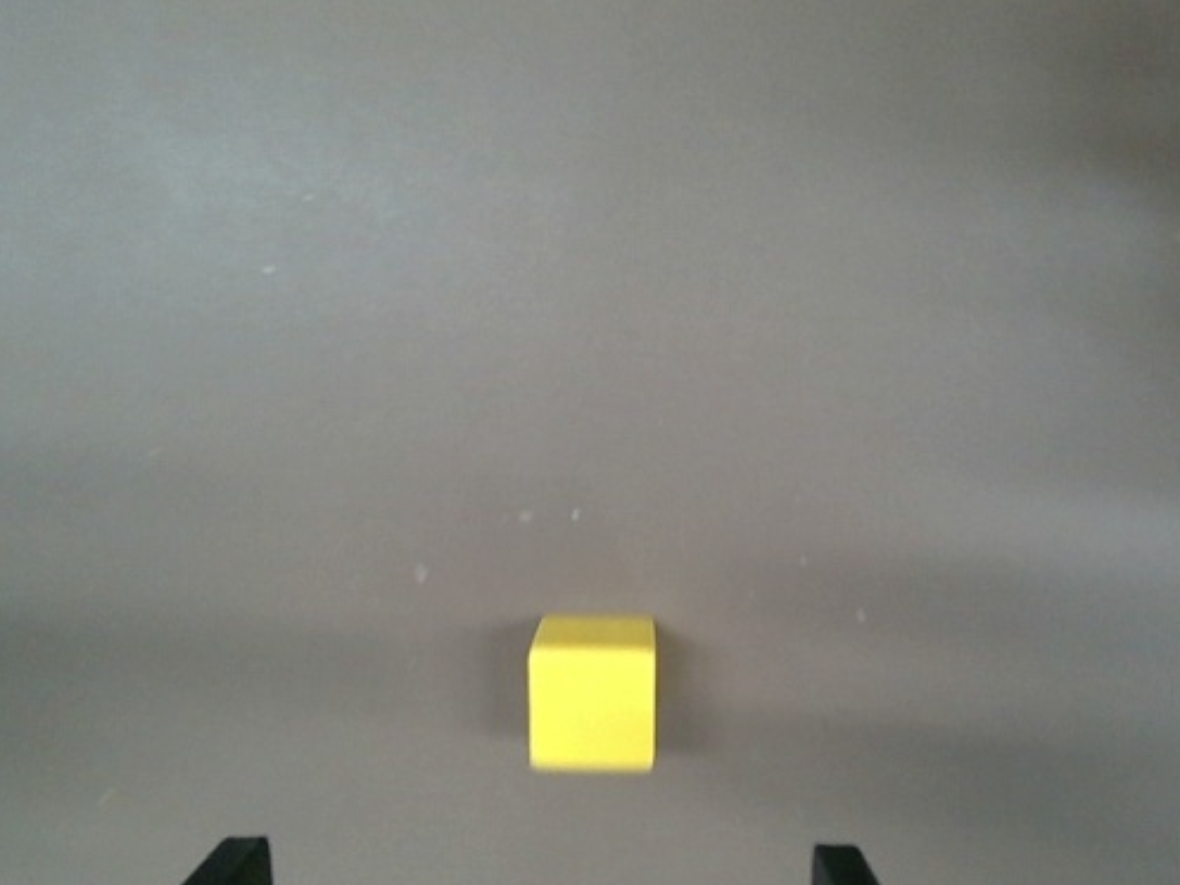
the yellow block span across ... 1.9 in
